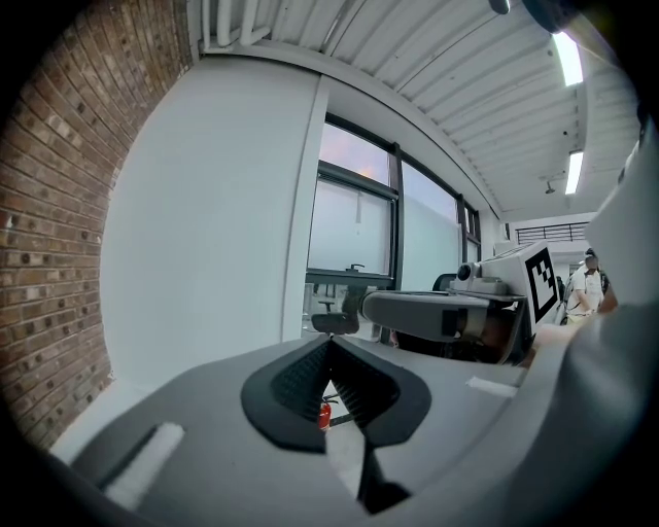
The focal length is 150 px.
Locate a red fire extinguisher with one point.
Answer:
[323,414]

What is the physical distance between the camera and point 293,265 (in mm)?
733

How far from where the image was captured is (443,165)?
1.630 metres

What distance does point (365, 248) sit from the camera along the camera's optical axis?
4.229 feet

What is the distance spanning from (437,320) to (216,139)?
1.084m

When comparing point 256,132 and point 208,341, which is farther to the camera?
point 256,132

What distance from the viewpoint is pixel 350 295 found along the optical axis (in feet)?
4.102

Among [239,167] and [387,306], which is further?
[239,167]

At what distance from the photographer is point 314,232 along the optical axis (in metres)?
1.117

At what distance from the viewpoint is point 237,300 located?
25.18 inches

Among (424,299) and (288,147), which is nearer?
(424,299)

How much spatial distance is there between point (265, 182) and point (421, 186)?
194.1 cm

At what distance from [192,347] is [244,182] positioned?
0.839 metres

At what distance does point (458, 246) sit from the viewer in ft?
6.757

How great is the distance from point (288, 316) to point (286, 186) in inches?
25.67

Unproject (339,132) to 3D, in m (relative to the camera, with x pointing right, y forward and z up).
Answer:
(0.116, 1.292, 1.300)

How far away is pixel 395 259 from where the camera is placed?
1.339 metres

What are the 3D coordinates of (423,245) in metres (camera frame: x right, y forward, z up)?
(1.125, 1.648, 0.188)
